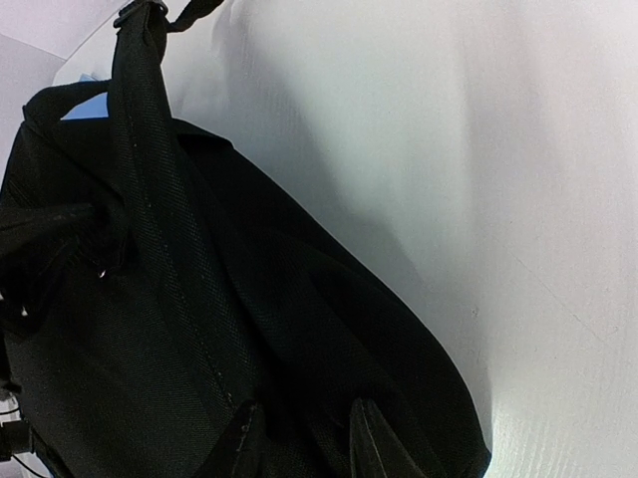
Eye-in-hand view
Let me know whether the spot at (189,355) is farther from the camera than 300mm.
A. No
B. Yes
A
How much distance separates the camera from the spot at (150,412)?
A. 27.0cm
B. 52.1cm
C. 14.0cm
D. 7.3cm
C
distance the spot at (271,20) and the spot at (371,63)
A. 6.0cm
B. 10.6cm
B
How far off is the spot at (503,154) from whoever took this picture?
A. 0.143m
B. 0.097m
A
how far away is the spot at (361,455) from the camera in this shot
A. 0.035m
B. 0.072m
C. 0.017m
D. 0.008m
B
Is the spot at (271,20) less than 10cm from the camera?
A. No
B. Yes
A
